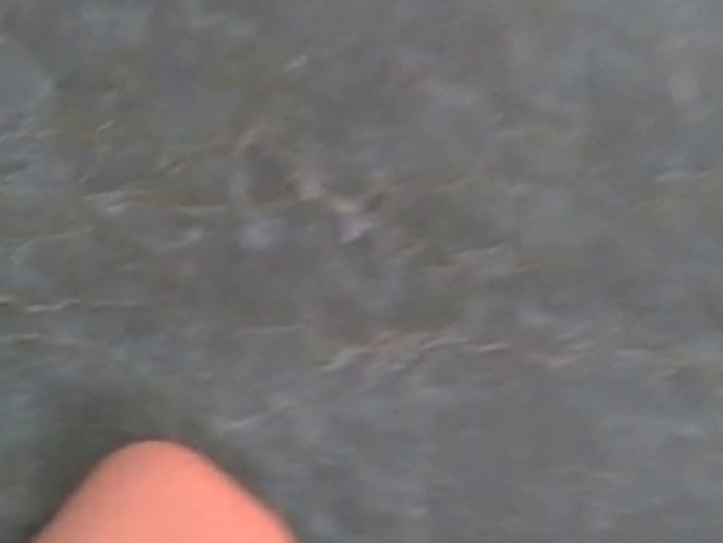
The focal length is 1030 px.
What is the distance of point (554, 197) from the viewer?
0.278 metres

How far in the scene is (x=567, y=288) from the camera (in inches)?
10.66

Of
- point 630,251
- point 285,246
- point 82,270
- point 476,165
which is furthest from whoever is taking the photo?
point 630,251

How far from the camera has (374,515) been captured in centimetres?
22.1

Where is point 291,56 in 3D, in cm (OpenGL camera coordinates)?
(-1.7, 5.0, -24.6)

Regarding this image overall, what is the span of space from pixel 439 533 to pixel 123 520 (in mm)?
81

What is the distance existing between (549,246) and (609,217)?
0.026 metres

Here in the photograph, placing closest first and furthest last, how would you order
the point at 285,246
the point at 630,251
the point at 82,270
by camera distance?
1. the point at 82,270
2. the point at 285,246
3. the point at 630,251

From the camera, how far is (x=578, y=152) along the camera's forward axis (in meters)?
0.288

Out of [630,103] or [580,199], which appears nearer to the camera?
[580,199]

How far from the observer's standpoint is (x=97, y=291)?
0.667ft

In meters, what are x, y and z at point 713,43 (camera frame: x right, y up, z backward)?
(0.114, 0.074, -0.337)

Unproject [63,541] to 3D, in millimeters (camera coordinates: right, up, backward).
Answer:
(-50, -45, -170)

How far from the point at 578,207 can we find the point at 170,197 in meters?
0.118

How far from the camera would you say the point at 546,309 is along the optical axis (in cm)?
26.5

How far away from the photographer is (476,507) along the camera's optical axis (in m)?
0.235

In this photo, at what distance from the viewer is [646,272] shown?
0.947 ft

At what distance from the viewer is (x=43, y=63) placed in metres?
0.212

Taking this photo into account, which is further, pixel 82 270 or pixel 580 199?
pixel 580 199

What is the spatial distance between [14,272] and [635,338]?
0.538ft

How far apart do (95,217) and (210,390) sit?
4.2 centimetres

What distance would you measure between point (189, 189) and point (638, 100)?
15.1 cm
